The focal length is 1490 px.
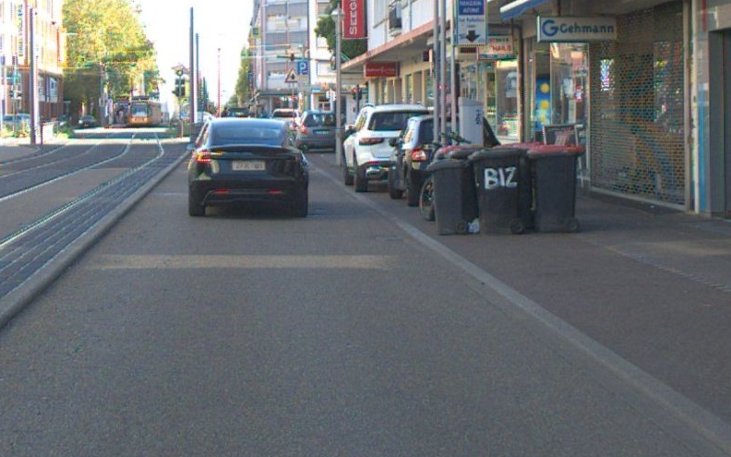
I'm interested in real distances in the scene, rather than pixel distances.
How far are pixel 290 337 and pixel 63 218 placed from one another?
10.7 m

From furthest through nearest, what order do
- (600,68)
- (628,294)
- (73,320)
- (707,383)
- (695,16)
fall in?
(600,68), (695,16), (628,294), (73,320), (707,383)

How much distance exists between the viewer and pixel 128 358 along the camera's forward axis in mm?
9433

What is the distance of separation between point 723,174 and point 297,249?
6667 mm

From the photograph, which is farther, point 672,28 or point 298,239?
point 672,28

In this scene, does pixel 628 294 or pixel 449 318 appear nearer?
pixel 449 318

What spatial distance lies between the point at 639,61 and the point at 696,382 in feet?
51.9

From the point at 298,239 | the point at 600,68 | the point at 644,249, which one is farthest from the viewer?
the point at 600,68

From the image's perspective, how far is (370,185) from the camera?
30.3 metres

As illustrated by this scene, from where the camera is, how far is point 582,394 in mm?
8519

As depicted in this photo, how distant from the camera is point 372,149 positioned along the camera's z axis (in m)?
29.2

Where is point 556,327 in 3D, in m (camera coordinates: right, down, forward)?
(1.38, 0.68, 11.06)

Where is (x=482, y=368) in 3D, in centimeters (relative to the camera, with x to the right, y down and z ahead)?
(70, 81, 919)

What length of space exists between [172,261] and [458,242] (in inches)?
154

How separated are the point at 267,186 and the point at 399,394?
13657 mm

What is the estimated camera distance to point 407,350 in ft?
32.2

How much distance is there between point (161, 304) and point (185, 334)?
5.95 feet

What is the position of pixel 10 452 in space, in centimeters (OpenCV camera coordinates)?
(-162, 97, 679)

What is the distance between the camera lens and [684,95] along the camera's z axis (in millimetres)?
21767

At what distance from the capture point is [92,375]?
8.84 metres

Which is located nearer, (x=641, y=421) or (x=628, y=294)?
(x=641, y=421)

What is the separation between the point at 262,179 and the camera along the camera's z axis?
21.8 metres

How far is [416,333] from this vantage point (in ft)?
35.2
